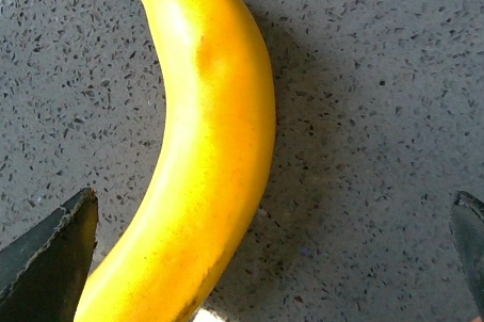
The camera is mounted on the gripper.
Required end-effector translation to the banana at (x=168, y=259) (metres)?
=> To get to the banana at (x=168, y=259): 0.031 m left, 0.043 m down and 0.019 m forward.
